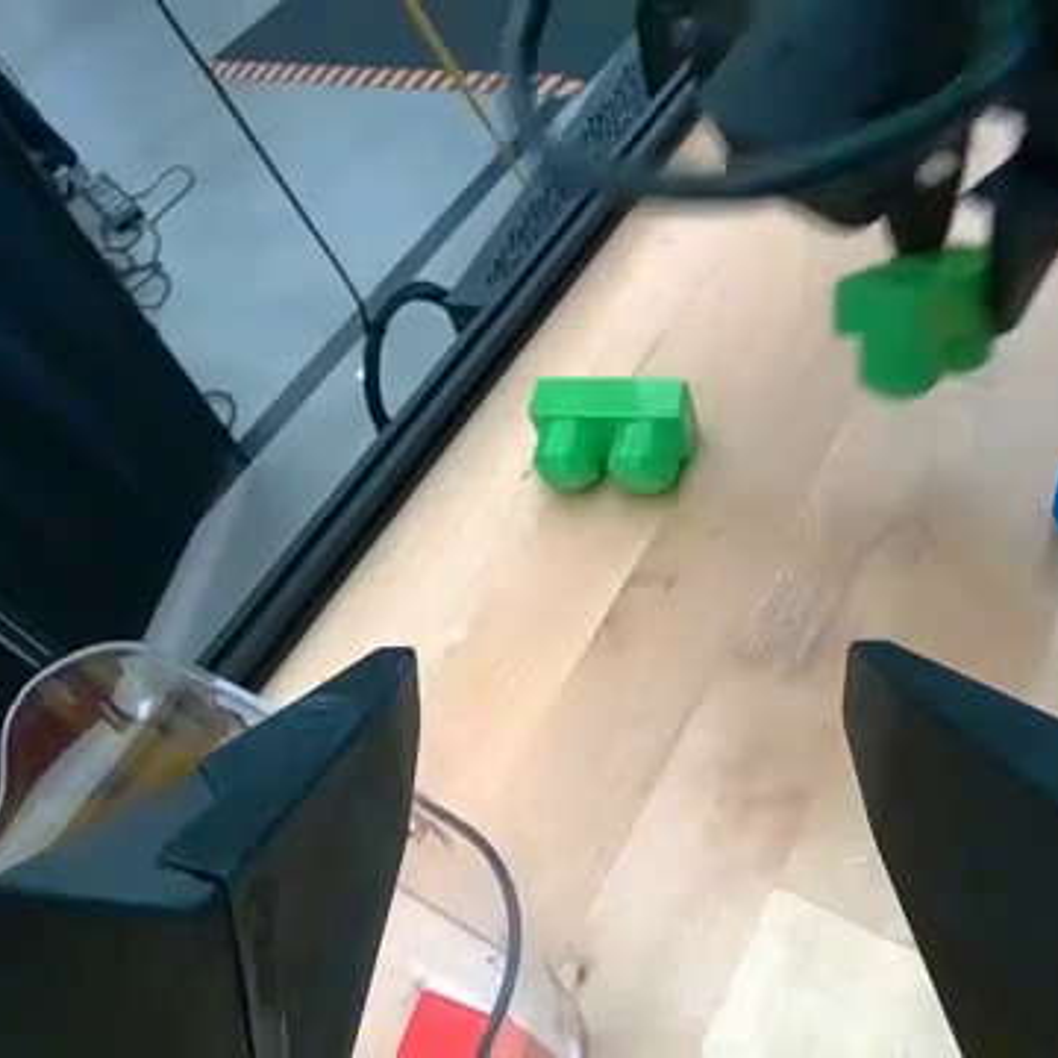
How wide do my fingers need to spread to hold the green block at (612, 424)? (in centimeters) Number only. 3.8
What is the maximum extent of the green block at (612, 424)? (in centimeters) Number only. 6.4
